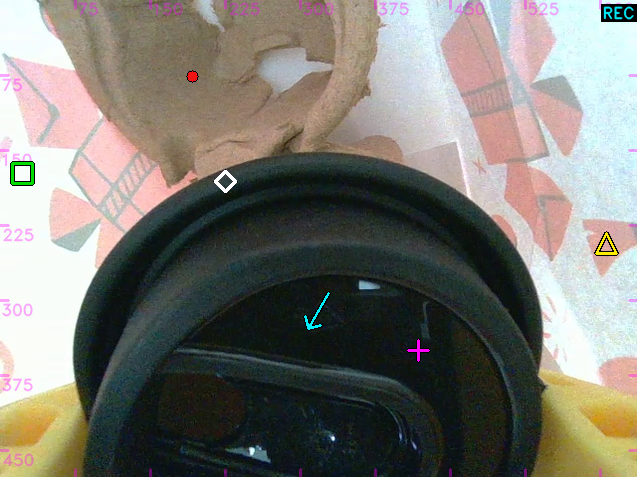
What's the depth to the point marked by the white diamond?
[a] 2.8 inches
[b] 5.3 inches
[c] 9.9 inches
a
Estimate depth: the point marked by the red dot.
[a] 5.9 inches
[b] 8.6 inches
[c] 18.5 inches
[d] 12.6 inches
a
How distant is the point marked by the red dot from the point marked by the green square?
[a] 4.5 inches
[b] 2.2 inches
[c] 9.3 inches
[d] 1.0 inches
a
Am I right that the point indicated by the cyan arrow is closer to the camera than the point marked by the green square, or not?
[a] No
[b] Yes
b
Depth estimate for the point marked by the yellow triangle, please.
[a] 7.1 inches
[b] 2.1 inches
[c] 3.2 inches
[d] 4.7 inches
a
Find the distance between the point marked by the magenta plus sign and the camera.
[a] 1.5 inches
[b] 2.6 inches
b
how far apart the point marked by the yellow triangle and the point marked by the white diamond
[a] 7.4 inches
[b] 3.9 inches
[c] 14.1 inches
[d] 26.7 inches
a
